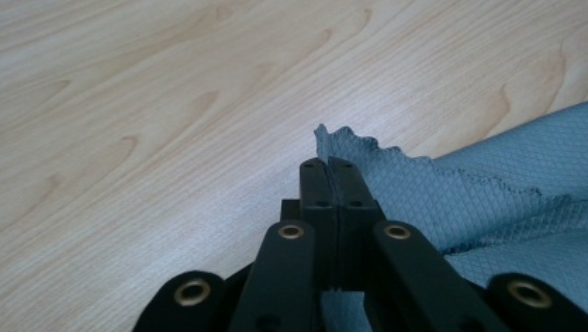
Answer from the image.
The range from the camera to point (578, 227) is 11.7 cm.
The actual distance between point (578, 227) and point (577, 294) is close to 3.4 cm.
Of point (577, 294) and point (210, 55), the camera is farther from point (210, 55).
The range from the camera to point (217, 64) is 18.6 cm.
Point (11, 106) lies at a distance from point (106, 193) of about 9.0 cm.
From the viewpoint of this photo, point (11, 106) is 17.6 cm away.
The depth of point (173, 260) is 13.5 cm.
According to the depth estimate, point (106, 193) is 15.0 cm from the camera.
